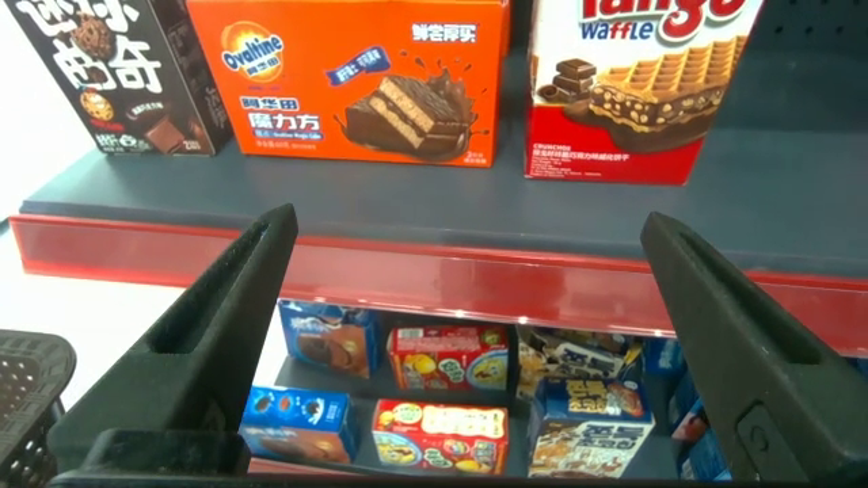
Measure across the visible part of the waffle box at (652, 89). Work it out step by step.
Actual size ≈ 9.7 cm
Edge pixels: (531, 84), (724, 93)
Size in pixels = √((724 − 531)² + (93 − 84)²) = 193 px
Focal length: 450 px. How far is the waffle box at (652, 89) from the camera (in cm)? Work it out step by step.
Distance = focal length × actual size ÷ size in pixels = 450 × 9.7 ÷ 193 = 22.6 cm
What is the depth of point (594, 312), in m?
0.24
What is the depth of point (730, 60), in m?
0.21
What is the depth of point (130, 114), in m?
0.30
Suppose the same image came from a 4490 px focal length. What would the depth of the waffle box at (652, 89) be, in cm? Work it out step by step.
Distance = focal length × actual size ÷ size in pixels = 4490 × 9.7 ÷ 193 = 225.7 cm
